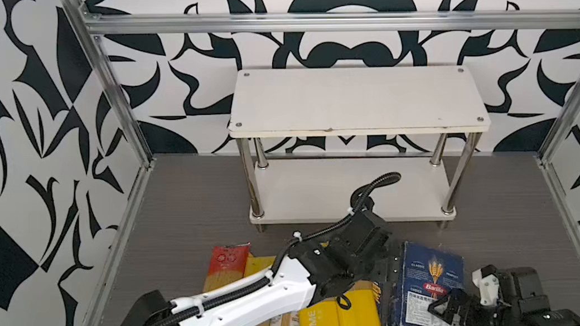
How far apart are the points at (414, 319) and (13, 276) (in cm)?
76.1
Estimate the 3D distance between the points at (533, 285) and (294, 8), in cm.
74.2
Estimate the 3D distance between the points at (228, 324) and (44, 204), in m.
0.61
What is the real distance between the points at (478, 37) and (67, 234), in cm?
103.5
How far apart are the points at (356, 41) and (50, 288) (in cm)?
87.3
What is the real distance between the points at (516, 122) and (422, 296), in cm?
62.4
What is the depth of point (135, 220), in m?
1.12
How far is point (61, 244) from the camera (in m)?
0.90
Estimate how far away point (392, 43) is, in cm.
101.9
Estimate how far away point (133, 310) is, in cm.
45.6
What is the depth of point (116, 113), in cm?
111.8
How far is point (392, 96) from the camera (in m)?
1.05
